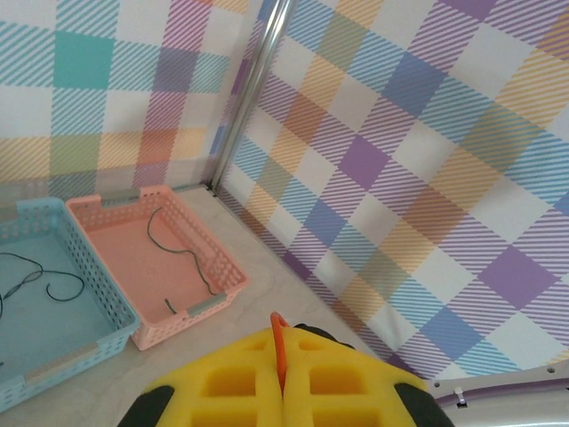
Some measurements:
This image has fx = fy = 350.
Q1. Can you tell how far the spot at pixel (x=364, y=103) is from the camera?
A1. Close to 70.3 cm.

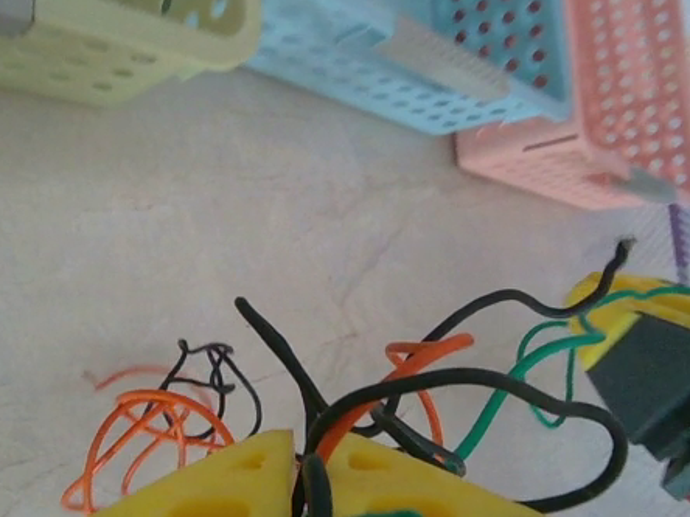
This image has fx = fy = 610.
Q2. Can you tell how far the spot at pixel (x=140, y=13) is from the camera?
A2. Close to 15.0 cm.

